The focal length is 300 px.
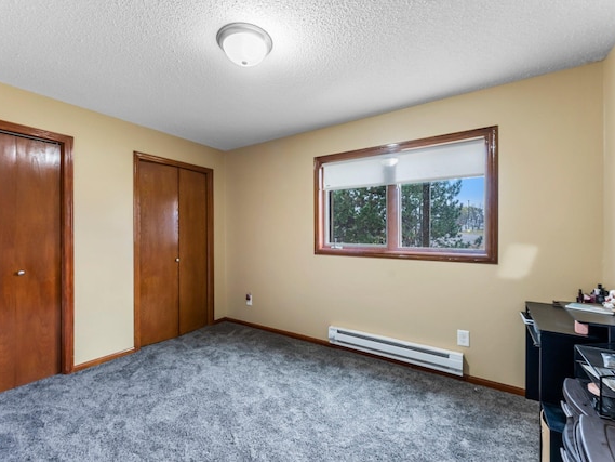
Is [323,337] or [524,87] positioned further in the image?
[323,337]

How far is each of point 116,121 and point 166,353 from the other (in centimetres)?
238

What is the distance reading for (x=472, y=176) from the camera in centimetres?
249

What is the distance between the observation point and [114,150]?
114 inches

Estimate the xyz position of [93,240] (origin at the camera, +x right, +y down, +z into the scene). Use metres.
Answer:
(-2.00, 0.09, 2.71)

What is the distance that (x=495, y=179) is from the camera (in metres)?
2.36

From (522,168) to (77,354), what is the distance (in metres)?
3.96

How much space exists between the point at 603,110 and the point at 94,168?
402 centimetres

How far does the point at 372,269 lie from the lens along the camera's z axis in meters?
2.95

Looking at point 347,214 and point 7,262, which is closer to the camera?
point 7,262

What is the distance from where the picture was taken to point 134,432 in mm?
1797

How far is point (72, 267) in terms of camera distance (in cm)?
256

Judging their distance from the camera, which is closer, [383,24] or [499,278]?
[383,24]

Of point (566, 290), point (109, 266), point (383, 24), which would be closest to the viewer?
point (383, 24)

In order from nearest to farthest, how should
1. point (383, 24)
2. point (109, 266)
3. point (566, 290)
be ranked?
point (383, 24) < point (566, 290) < point (109, 266)

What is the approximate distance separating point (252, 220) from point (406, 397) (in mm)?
2580

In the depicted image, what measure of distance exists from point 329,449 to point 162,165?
3.17m

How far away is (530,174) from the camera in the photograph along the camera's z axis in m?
2.25

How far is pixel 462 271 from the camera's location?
8.23 ft

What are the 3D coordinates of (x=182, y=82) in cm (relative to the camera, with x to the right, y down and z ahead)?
(-95, -112, 222)

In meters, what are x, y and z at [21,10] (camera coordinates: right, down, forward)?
(-1.46, -1.12, 1.46)

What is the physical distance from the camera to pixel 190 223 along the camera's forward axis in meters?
3.69

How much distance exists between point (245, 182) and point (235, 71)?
1.94 meters
